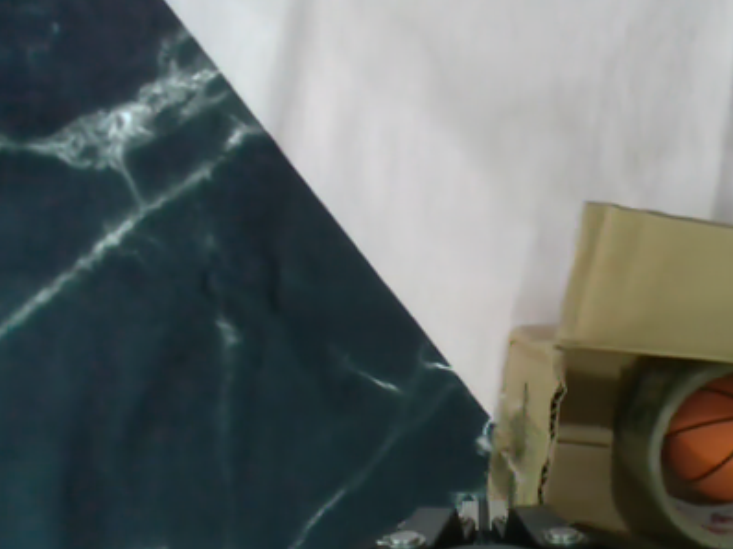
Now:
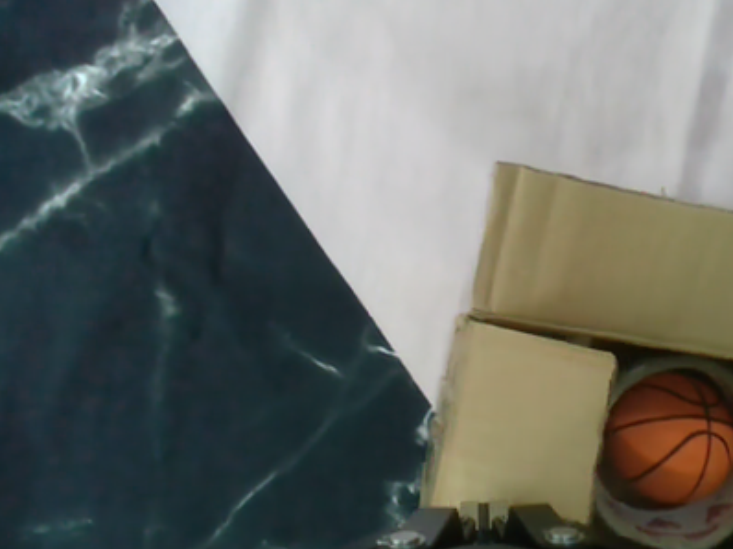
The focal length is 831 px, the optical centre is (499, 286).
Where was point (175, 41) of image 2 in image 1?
[217, 75]
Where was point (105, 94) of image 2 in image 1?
[151, 132]
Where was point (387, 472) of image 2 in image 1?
[451, 483]
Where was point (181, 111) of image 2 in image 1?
[229, 145]
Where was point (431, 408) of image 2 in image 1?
[490, 419]
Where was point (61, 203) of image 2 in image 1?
[115, 241]
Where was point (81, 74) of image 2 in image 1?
[126, 113]
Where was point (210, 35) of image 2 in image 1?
[253, 71]
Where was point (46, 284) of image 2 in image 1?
[107, 322]
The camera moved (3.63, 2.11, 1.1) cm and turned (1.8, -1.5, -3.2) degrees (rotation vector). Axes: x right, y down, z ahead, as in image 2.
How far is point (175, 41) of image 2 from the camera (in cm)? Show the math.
Same point in image 1: (217, 75)
Lens distortion: small
Without the rotation = (217, 75) rotated by (-1.8, 1.5, 3.2) degrees = (254, 90)
Shift in x = 254 − 175 = 79 px
Pixels from centre = 254 − 499 = -245 px
Depth = (focal length × move right − pixels from centre × move ahead) ÷ shift = (831 × 3.63 − (-245) × 1.1) ÷ 79 = (3016.53 − (-269.5)) ÷ 79 = 3286.03 ÷ 79 = 41.6 cm
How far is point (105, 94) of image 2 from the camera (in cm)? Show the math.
Same point in image 1: (151, 132)
Lens distortion: small
Without the rotation = (151, 132) rotated by (-1.8, 1.5, 3.2) degrees = (186, 142)
Shift in x = 186 − 105 = 81 px
Pixels from centre = 186 − 499 = -313 px
Depth = (focal length × move right − pixels from centre × move ahead) ÷ shift = (831 × 3.63 − (-313) × 1.1) ÷ 81 = (3016.53 − (-344.3)) ÷ 81 = 3360.83 ÷ 81 = 41.5 cm
